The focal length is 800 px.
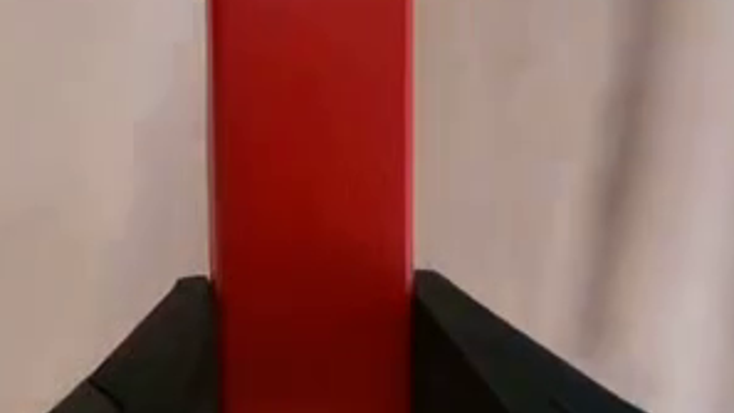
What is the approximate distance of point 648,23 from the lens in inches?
9.75

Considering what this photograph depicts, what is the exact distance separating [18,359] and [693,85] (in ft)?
0.665

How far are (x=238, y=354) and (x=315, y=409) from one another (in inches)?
0.44

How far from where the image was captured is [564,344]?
0.760 ft

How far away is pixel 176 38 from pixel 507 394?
0.499ft

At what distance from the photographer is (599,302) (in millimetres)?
236

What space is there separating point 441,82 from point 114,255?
9.9 cm

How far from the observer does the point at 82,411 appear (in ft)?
0.220

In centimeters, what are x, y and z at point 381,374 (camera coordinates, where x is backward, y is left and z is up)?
(-9.6, -0.1, -2.0)

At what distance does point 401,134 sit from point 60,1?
0.132 meters

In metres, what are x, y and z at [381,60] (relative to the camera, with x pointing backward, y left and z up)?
(-0.094, -0.001, 0.017)

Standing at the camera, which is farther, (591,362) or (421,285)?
(591,362)

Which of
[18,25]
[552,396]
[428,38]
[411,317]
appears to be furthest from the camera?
[428,38]

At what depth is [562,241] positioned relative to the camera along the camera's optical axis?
0.234m

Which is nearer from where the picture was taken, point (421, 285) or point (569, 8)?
point (421, 285)

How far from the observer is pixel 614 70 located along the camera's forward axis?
0.797 ft

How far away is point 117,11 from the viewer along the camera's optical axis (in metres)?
0.196

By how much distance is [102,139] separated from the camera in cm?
19.3

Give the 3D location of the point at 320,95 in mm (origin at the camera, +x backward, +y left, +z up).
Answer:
(-93, 6, 13)

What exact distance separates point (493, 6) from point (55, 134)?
125mm

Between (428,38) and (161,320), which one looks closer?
(161,320)

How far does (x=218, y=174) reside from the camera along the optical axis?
0.305ft

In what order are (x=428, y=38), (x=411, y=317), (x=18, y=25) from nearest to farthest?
(x=411, y=317), (x=18, y=25), (x=428, y=38)
